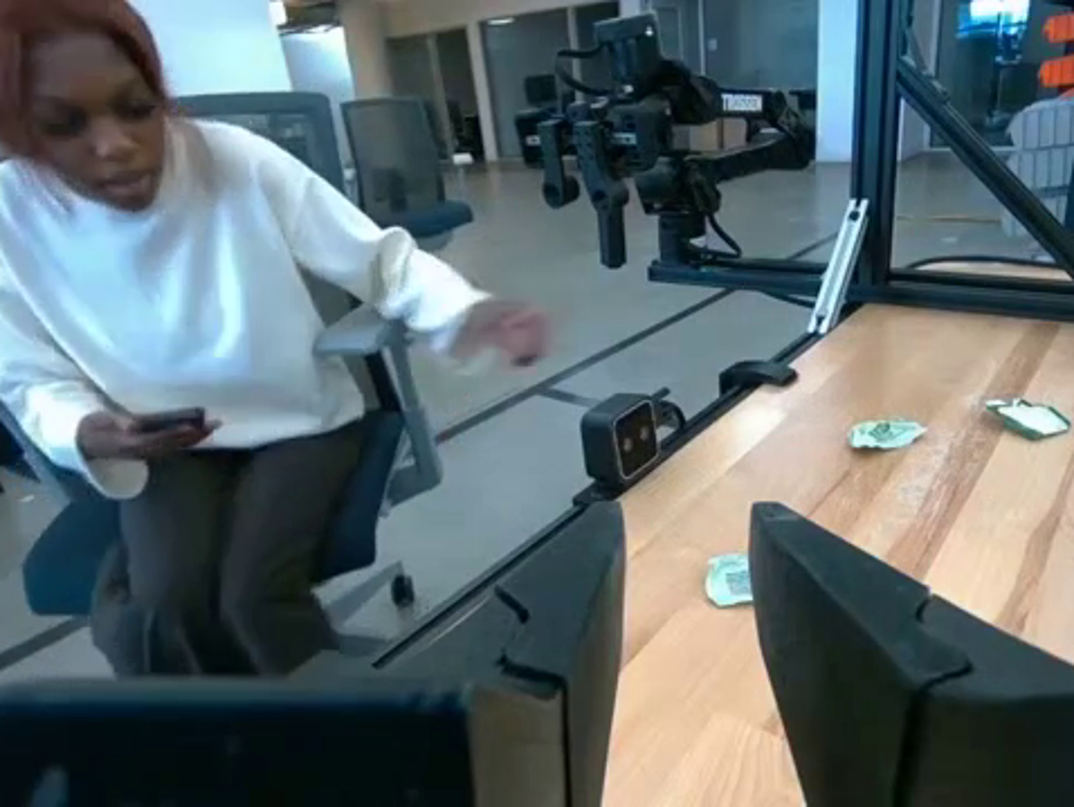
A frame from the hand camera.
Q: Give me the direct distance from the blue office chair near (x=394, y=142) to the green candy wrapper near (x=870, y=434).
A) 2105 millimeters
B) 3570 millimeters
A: B
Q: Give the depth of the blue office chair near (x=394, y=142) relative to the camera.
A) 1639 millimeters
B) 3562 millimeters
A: B
